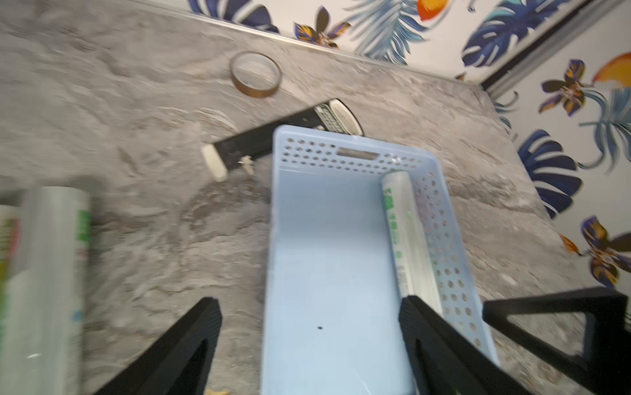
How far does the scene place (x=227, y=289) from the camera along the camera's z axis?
10.26 inches

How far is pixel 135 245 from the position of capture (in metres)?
0.25

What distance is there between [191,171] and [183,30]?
264 millimetres

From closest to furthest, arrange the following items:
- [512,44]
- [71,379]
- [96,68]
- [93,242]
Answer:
[71,379] → [93,242] → [96,68] → [512,44]

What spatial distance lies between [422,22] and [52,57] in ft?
2.22

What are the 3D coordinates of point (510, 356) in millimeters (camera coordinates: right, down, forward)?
(309, 247, 342)

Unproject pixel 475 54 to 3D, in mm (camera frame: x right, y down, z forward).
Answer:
(443, -331, 594)

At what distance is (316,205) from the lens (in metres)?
0.34

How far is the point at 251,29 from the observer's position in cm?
44.2

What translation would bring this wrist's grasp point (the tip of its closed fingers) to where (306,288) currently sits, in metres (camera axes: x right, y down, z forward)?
(-0.006, 0.074, 0.192)

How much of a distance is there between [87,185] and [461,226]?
574 millimetres

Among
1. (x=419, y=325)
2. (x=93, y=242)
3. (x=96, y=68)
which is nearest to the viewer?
(x=419, y=325)

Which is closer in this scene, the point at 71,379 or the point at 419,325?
the point at 419,325

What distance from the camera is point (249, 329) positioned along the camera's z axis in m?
0.25

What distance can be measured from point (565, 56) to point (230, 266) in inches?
33.53

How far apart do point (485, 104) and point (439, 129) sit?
0.828ft

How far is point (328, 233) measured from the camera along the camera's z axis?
1.069ft

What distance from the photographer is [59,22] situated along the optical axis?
32.5 centimetres

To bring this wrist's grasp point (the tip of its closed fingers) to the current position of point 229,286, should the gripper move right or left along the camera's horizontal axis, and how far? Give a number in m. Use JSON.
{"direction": "left", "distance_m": 0.097}

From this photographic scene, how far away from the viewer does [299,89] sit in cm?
42.0

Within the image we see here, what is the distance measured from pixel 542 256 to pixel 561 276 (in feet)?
0.17

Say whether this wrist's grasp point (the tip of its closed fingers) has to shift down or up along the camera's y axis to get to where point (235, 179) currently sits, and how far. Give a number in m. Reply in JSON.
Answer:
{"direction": "up", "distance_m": 0.059}

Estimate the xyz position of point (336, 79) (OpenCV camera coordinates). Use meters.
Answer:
(0.054, -0.211, 0.466)

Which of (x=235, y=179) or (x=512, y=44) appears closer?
(x=235, y=179)

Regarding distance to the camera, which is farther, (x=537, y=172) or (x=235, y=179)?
(x=537, y=172)

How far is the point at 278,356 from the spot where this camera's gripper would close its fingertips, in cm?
20.7

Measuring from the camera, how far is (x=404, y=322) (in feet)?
0.30
